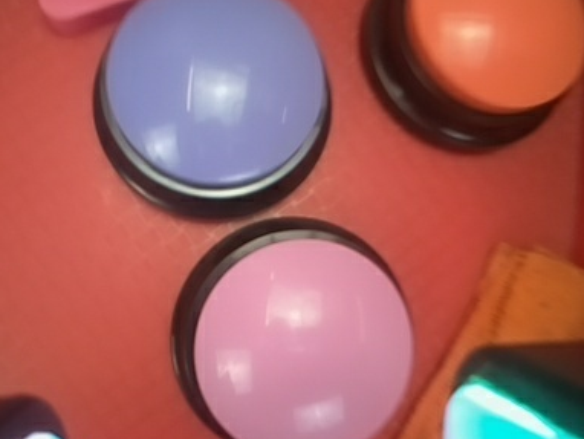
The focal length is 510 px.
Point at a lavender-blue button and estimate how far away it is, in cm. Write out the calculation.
Position in the image: (210, 94)
Opposite edges: (95, 97), (327, 97)
Apparent span = 327 - 95 = 232 px
Actual span ~ 7.8 cm
Depth = focal length * actual span / apparent span = 510 * 7.8 / 232 = 17.1 cm
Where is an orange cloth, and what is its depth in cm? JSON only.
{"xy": [532, 295], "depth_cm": 19.0}
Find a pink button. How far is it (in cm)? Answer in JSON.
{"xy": [295, 361], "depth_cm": 15.8}
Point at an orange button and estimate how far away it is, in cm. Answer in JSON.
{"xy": [496, 8], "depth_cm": 16.9}
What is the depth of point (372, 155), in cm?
19.8
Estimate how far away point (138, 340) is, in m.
0.188
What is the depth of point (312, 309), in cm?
16.0
